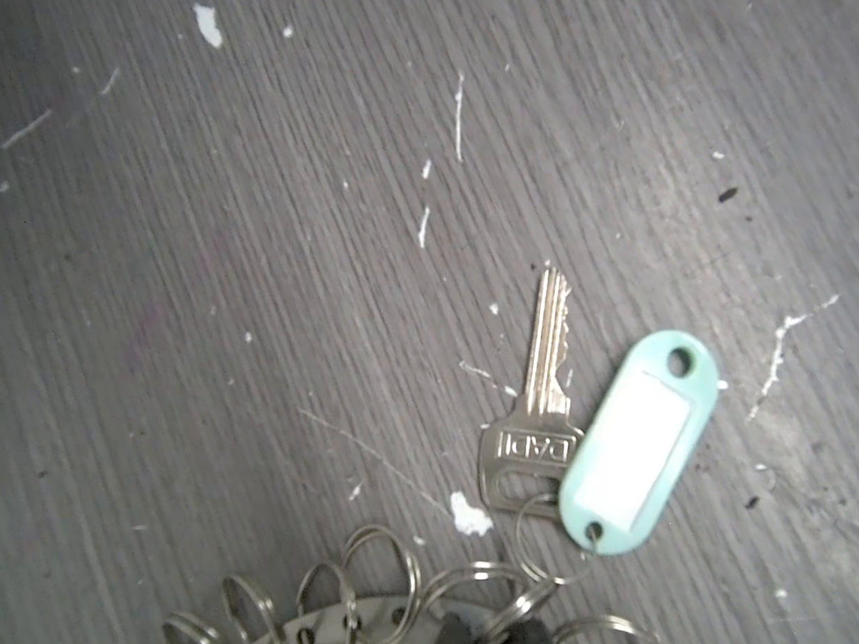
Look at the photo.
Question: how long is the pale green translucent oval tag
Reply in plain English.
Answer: 5 centimetres.

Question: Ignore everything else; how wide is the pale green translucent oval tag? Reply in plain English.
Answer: Around 2 centimetres, I'd say.

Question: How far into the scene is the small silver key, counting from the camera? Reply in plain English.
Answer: Approximately 11 centimetres.

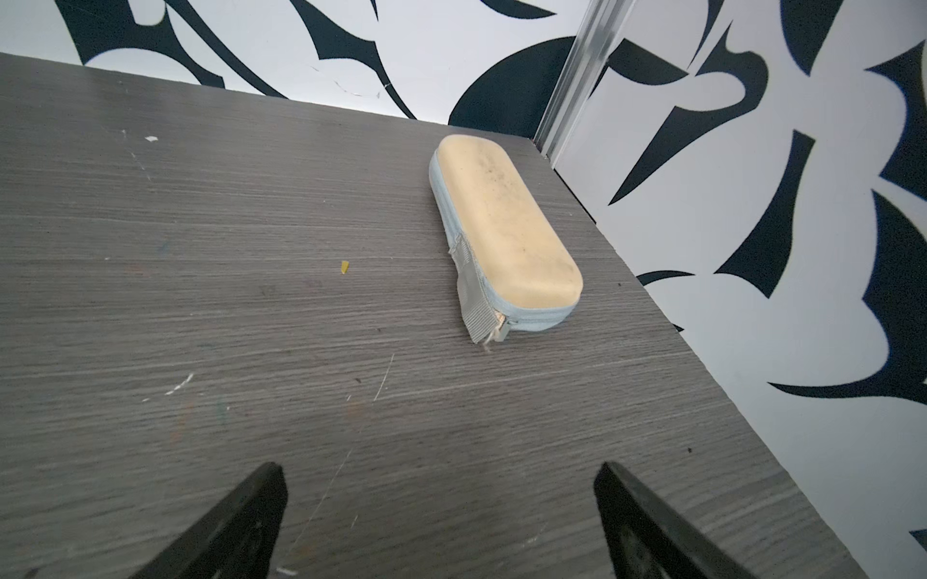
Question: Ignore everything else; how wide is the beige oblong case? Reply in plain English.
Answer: Around 7 centimetres, I'd say.

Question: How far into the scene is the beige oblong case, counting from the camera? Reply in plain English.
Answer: Approximately 19 centimetres.

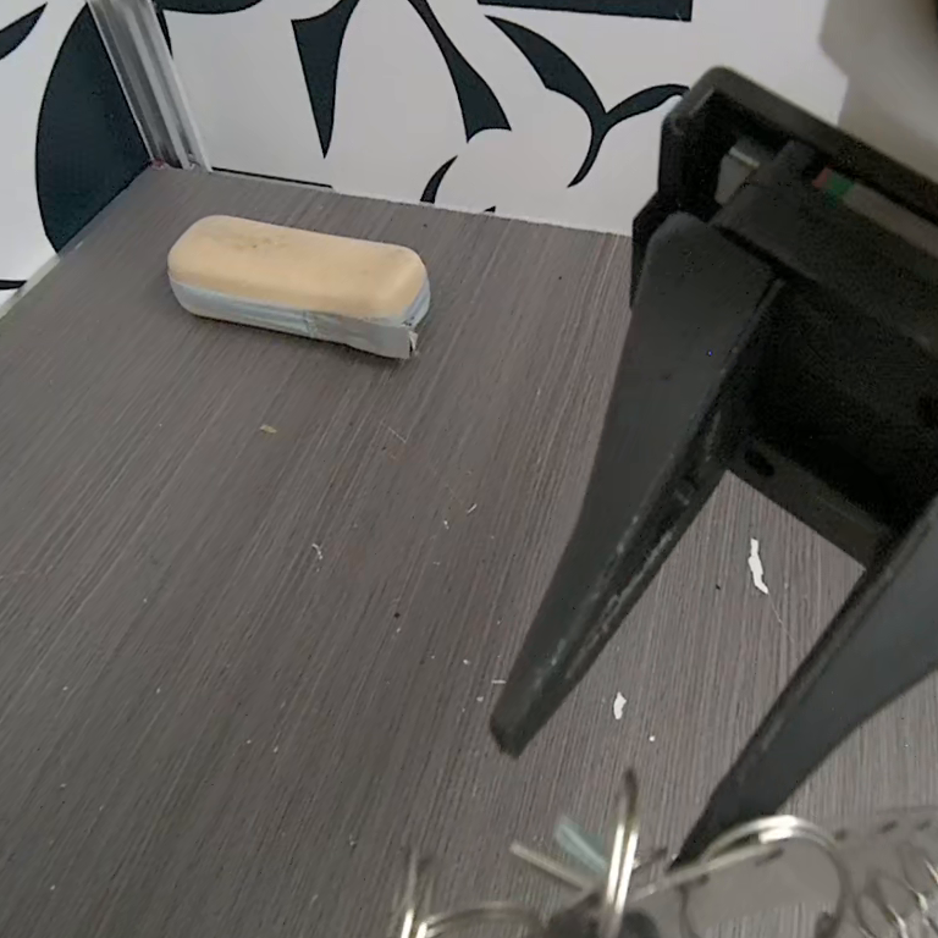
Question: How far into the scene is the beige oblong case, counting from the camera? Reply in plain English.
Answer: Approximately 55 centimetres.

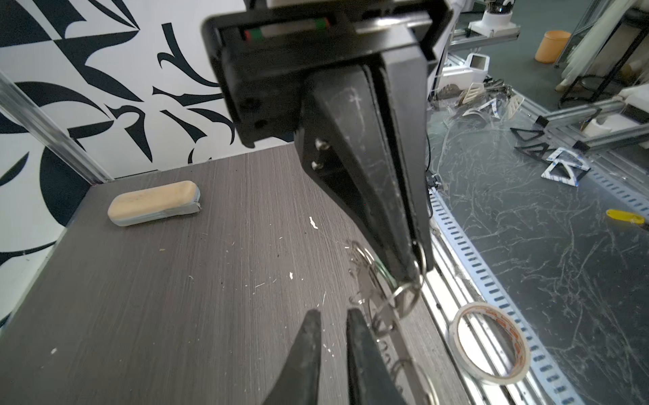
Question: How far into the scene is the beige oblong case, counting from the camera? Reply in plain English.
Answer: Approximately 49 centimetres.

